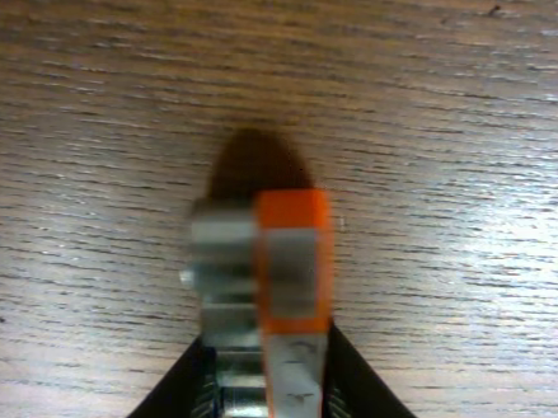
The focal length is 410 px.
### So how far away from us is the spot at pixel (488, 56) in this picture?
Roughly 2.5 inches from the viewpoint.

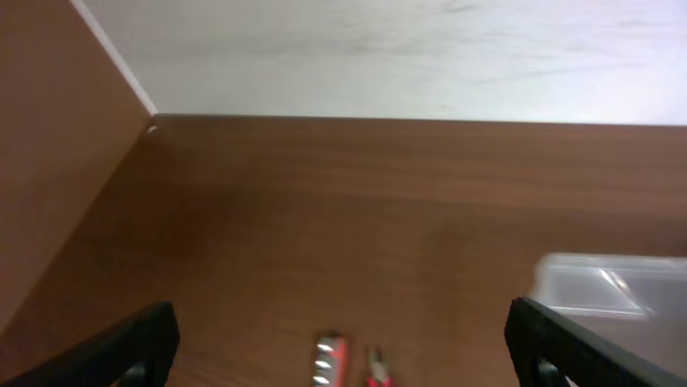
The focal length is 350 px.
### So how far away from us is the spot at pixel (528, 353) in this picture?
Roughly 3.4 inches from the viewpoint.

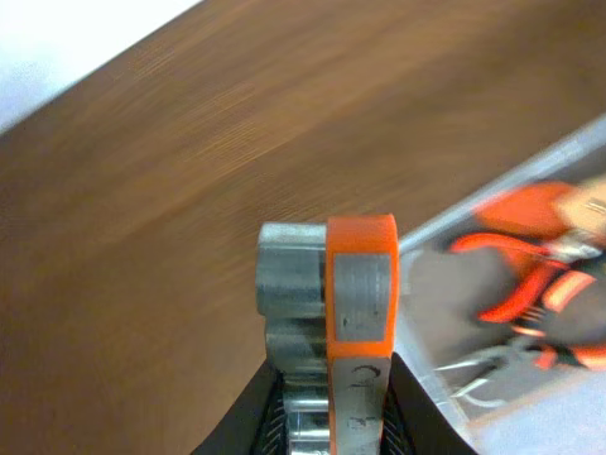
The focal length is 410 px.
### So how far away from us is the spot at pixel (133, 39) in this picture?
Roughly 15.2 inches from the viewpoint.

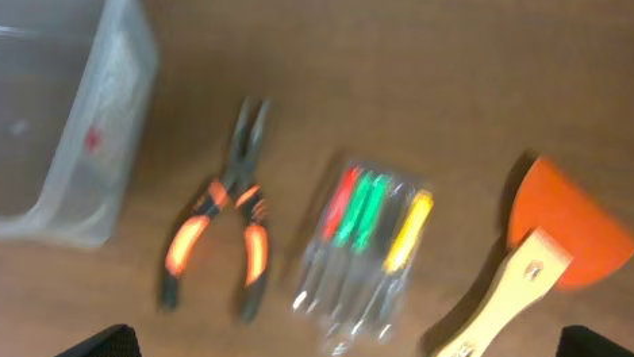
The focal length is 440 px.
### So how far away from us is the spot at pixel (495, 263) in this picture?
Roughly 12.5 inches from the viewpoint.

